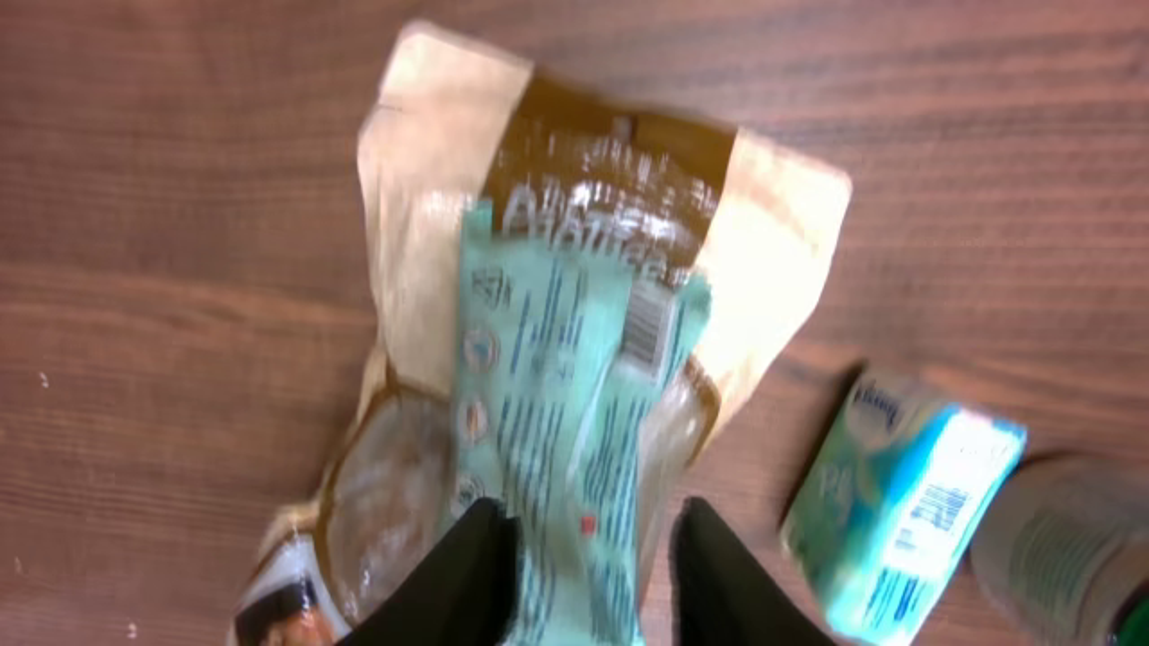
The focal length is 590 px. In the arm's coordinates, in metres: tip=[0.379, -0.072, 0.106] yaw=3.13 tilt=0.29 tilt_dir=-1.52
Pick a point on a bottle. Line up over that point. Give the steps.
Bottle: pixel (1060, 553)
Where the gripper would land: (578, 411)
Error right in the picture ≈ 0.145 m
Error up in the picture ≈ -0.046 m
Picture right, in the arm's axes = (cos(yaw), sin(yaw)) = (cos(3.13), sin(3.13)) = (-1.000, 0.012)
Picture up, in the arm's axes = (-sin(yaw), cos(yaw)) = (-0.012, -1.000)
Move = error right * picture right + error up * picture up = 0.145 * (-1.000, 0.012) + (-0.046) * (-0.012, -1.000) = (-0.144, 0.048) m
New position = tip + move = (0.379, -0.072) + (-0.144, 0.048) = (0.235, -0.024) m
Distance to move = sqrt((-0.144)^2 + 0.048^2) = 0.152 m
Lined up to begin with (within 0.02 m)? 0.152 >= 0.02, so no
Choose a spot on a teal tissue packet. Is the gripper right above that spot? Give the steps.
Teal tissue packet: pixel (920, 456)
Where the gripper would land: (578, 411)
Error right in the picture ≈ 0.092 m
Error up in the picture ≈ -0.011 m
Picture right, in the arm's axes = (cos(yaw), sin(yaw)) = (cos(3.13), sin(3.13)) = (-1.000, 0.012)
Picture up, in the arm's axes = (-sin(yaw), cos(yaw)) = (-0.012, -1.000)
Move = error right * picture right + error up * picture up = 0.092 * (-1.000, 0.012) + (-0.011) * (-0.012, -1.000) = (-0.092, 0.012) m
New position = tip + move = (0.379, -0.072) + (-0.092, 0.012) = (0.287, -0.060) m
Distance to move = sqrt((-0.092)^2 + 0.012^2) = 0.093 m
Lined up (within 0.02 m)? 0.093 >= 0.02, so no
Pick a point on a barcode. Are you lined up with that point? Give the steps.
Barcode: pixel (643, 341)
Where the gripper would land: (578, 411)
Error right in the picture ≈ 0.018 m
Error up in the picture ≈ 0.017 m
Picture right, in the arm's axes = (cos(yaw), sin(yaw)) = (cos(3.13), sin(3.13)) = (-1.000, 0.012)
Picture up, in the arm's axes = (-sin(yaw), cos(yaw)) = (-0.012, -1.000)
Move = error right * picture right + error up * picture up = 0.018 * (-1.000, 0.012) + 0.017 * (-0.012, -1.000) = (-0.018, -0.017) m
New position = tip + move = (0.379, -0.072) + (-0.018, -0.017) = (0.361, -0.089) m
Distance to move = sqrt((-0.018)^2 + (-0.017)^2) = 0.025 m
Lined up (within 0.02 m)? 0.025 >= 0.02, so no
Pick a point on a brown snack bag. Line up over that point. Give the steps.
Brown snack bag: pixel (668, 191)
Where the gripper would land: (578, 411)
Error right in the picture ≈ 0.026 m
Error up in the picture ≈ 0.060 m
Picture right, in the arm's axes = (cos(yaw), sin(yaw)) = (cos(3.13), sin(3.13)) = (-1.000, 0.012)
Picture up, in the arm's axes = (-sin(yaw), cos(yaw)) = (-0.012, -1.000)
Move = error right * picture right + error up * picture up = 0.026 * (-1.000, 0.012) + 0.060 * (-0.012, -1.000) = (-0.027, -0.060) m
New position = tip + move = (0.379, -0.072) + (-0.027, -0.060) = (0.352, -0.132) m
Distance to move = sqrt((-0.027)^2 + (-0.060)^2) = 0.066 m
Lined up to begin with (within 0.02 m)? 0.066 >= 0.02, so no
